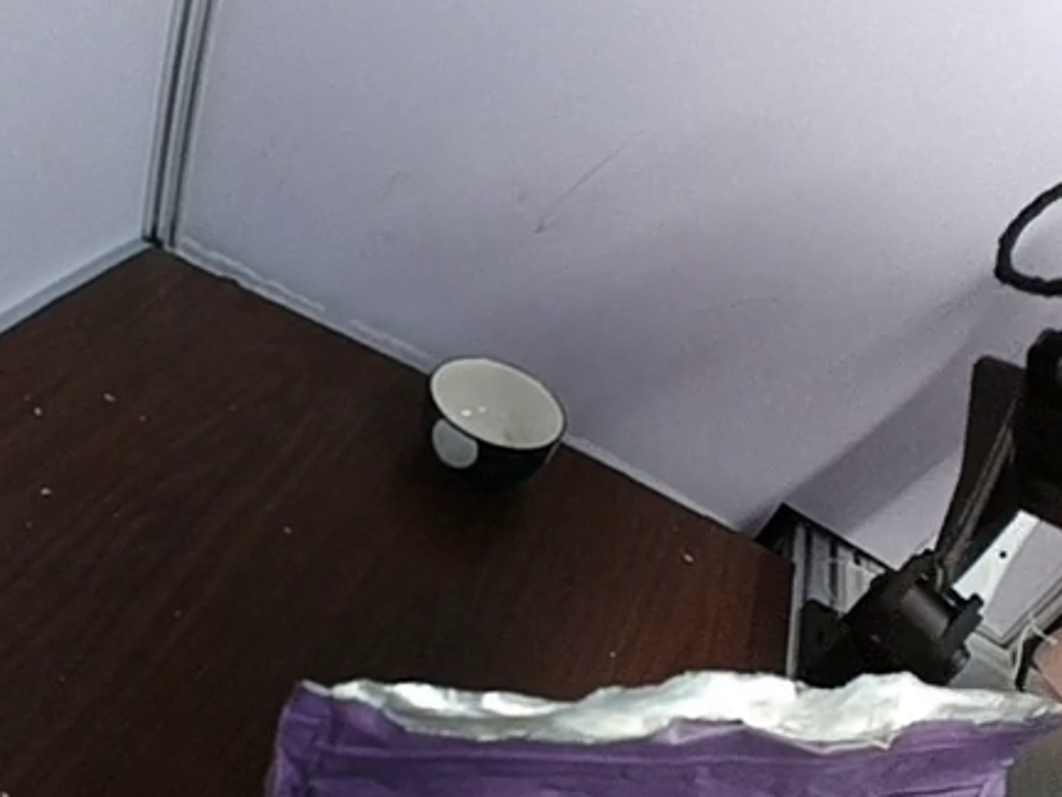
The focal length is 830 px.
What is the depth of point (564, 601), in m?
0.595
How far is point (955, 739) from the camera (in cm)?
18.7
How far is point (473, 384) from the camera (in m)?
0.659
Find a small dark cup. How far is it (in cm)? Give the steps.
Position in the image: (495, 424)
Edges: (426, 421), (564, 421)
Size in the image = 564 - 426 = 138 px
True size ~ 11.1 cm
Depth = focal length * true size / size in the image = 830 * 11.1 / 138 = 66.8 cm
